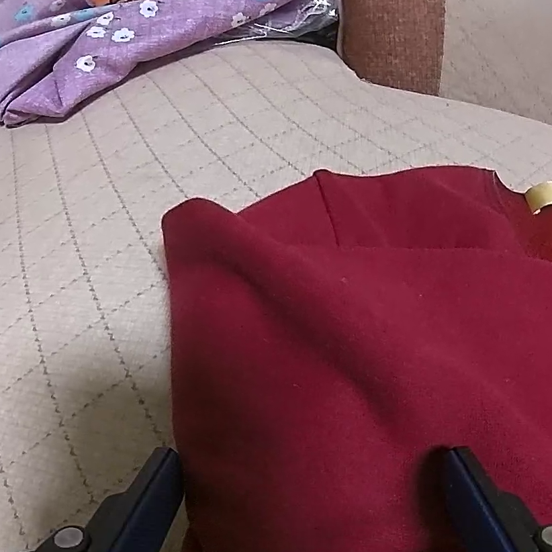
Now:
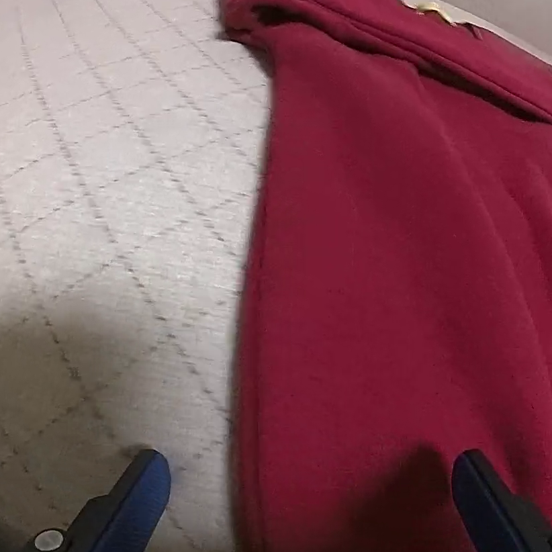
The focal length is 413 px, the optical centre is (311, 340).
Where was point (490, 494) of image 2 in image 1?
on the gripper
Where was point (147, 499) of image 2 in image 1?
on the gripper
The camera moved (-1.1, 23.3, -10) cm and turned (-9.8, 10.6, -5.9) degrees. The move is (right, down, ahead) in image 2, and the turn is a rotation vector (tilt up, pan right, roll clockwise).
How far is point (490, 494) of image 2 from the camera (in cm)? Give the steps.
Same point in image 1: it moves with the camera, so can't triangulate
Depth by eye ≈ 8.7 cm
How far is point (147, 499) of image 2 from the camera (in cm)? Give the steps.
Same point in image 1: it moves with the camera, so can't triangulate
Depth by eye ≈ 8.8 cm
